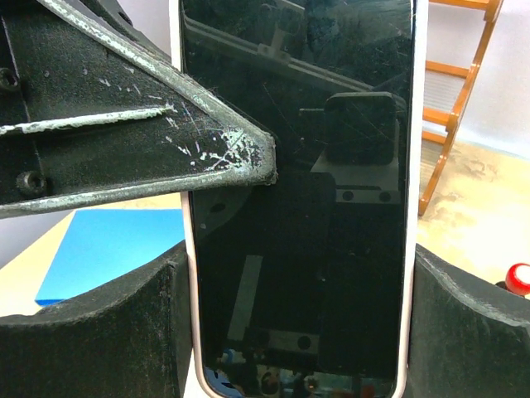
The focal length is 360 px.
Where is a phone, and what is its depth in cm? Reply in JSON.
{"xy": [302, 242], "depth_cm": 11.3}
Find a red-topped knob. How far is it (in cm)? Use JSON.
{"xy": [522, 275], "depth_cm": 41.8}
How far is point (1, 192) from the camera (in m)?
0.100
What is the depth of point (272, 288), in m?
0.116
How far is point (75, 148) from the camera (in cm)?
10.7
